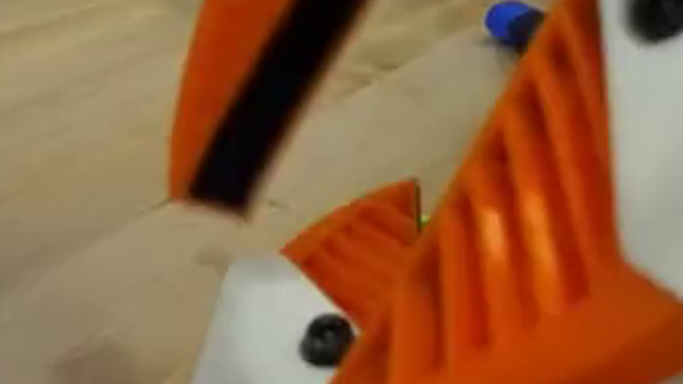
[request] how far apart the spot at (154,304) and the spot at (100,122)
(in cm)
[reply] About 15.4 cm, straight-line.
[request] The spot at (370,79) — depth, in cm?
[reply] Depth: 53.3 cm.
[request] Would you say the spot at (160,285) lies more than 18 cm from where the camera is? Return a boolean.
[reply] true
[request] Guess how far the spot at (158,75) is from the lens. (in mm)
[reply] 511 mm from the camera.
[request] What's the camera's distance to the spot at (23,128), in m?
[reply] Roughly 0.448 m.
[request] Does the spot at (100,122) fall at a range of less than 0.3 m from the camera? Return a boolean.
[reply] false
